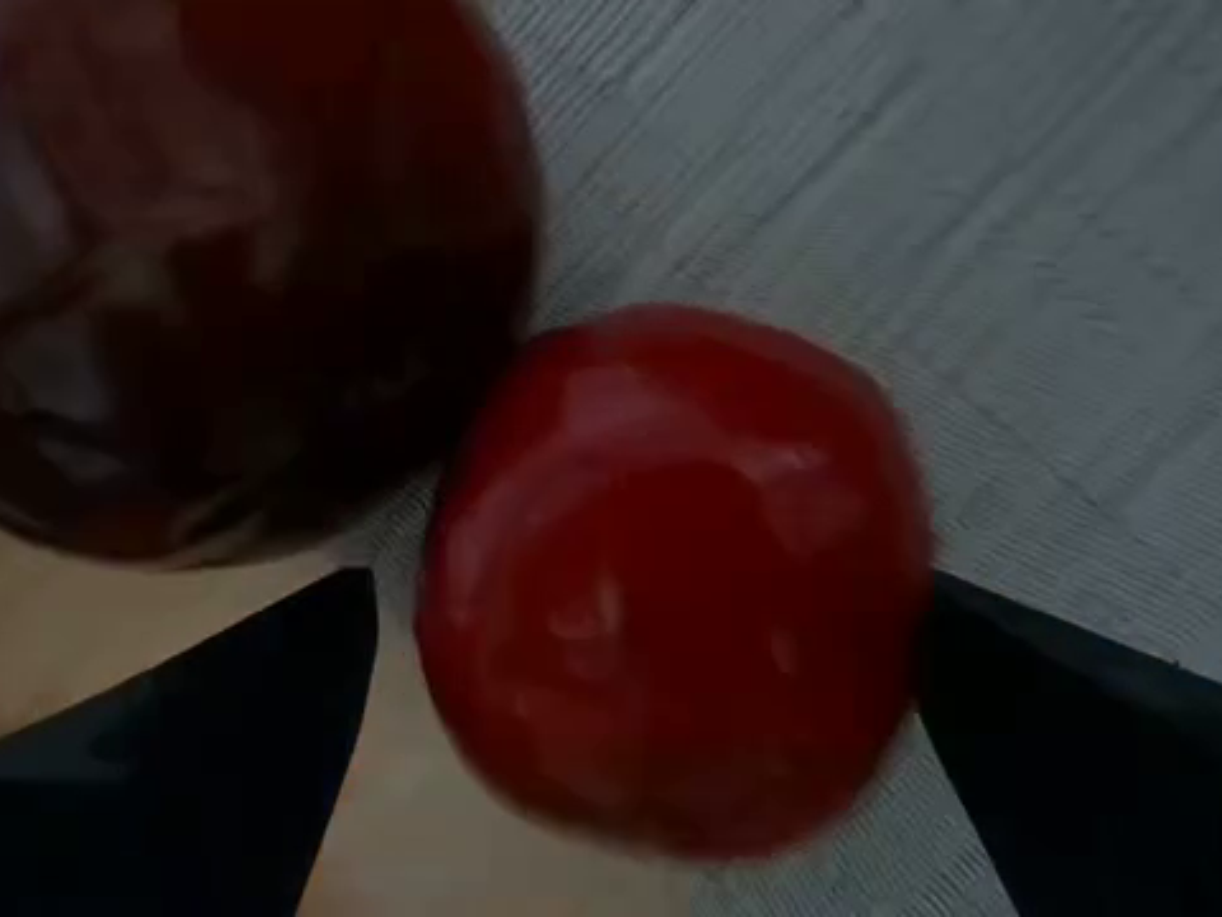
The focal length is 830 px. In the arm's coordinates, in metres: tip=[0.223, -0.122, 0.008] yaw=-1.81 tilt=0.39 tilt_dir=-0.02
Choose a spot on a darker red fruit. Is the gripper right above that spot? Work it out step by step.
Darker red fruit: at (136, 255)
Spot straight below the gripper: (649, 610)
Error right in the image ≈ -0.044 m
Error up in the image ≈ 0.038 m
Image right, in the arm's axes = (cos(yaw), sin(yaw)) = (cos(-1.81), sin(-1.81)) = (-0.237, -0.972)
Image up, in the arm's axes = (-sin(yaw), cos(yaw)) = (0.972, -0.237)
Move = error right × image right + error up × image up = -0.044 × (-0.237, -0.972) + 0.038 × (0.972, -0.237) = (0.047, 0.034) m
Goal = tip + move = (0.223, -0.122) + (0.047, 0.034) = (0.270, -0.088) m
Length of the move = √(0.047² + 0.034²) = 0.058 m
Lined up (within 0.02 m)? 0.058 ≥ 0.02, so no
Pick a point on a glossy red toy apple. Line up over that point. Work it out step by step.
Glossy red toy apple: at (660, 574)
Spot straight below the gripper: (649, 610)
Error right in the image ≈ 0.001 m
Error up in the image ≈ 0.008 m
Image right, in the arm's axes = (cos(yaw), sin(yaw)) = (cos(-1.81), sin(-1.81)) = (-0.237, -0.972)
Image up, in the arm's axes = (-sin(yaw), cos(yaw)) = (0.972, -0.237)
Move = error right × image right + error up × image up = 0.001 × (-0.237, -0.972) + 0.008 × (0.972, -0.237) = (0.008, -0.003) m
Goal = tip + move = (0.223, -0.122) + (0.008, -0.003) = (0.231, -0.125) m
Length of the move = √(0.008² + (-0.003)²) = 0.009 m
Already lined up (within 0.02 m)? 0.009 < 0.02, so yes
